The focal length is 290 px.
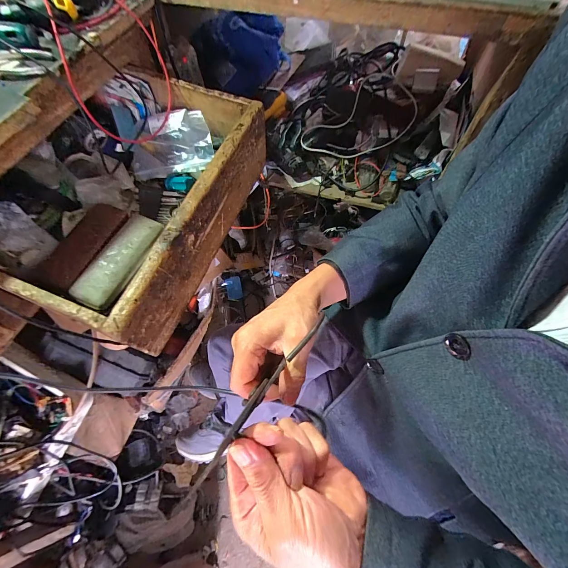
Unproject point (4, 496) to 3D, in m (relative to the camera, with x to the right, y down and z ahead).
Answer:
(-0.585, 0.444, 0.606)

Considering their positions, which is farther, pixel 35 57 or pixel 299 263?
pixel 299 263

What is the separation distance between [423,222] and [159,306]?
0.35m

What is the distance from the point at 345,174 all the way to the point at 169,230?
0.55 meters

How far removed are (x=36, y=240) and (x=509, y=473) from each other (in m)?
0.56

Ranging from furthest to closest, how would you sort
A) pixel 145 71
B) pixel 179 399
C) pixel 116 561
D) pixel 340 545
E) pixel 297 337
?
pixel 179 399 → pixel 116 561 → pixel 145 71 → pixel 297 337 → pixel 340 545

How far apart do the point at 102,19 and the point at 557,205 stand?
55.4cm

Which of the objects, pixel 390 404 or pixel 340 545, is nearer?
pixel 340 545

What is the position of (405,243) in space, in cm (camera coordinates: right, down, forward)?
(15.4, -5.1, 36.6)

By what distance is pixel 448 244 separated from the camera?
24.8 cm

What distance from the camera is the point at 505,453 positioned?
0.622ft

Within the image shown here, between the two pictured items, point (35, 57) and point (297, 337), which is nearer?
point (297, 337)

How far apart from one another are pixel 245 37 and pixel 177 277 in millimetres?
685

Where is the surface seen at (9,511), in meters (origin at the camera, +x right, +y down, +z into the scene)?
(-0.583, 0.482, 0.614)

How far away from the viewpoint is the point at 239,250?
954 mm

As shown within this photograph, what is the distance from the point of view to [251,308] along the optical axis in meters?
1.07

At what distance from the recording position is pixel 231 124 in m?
0.49

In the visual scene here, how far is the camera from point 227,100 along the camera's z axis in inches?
18.10

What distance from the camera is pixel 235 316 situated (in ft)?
3.43

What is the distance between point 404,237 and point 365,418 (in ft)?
0.77

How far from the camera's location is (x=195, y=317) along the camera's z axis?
32.56 inches

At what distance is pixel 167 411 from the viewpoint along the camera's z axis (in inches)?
36.43

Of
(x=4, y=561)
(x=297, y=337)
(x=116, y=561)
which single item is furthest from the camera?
(x=116, y=561)
